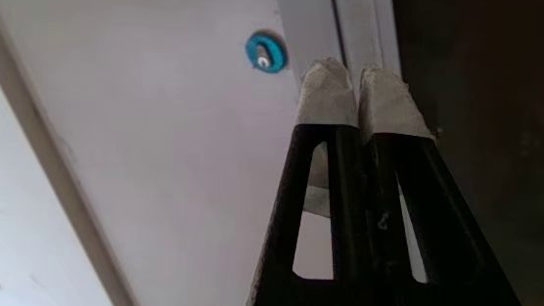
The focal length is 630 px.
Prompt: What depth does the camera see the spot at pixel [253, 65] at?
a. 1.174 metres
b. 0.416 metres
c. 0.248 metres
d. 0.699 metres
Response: d. 0.699 metres

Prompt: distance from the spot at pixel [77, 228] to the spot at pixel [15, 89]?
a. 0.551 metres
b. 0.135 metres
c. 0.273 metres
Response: c. 0.273 metres

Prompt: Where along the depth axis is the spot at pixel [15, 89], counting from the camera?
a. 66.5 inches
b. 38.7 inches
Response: b. 38.7 inches

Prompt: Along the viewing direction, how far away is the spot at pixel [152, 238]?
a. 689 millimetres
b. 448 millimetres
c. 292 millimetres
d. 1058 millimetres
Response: d. 1058 millimetres

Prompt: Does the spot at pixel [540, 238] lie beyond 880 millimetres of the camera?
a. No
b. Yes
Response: a. No

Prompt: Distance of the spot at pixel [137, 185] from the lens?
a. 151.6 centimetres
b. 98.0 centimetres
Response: b. 98.0 centimetres

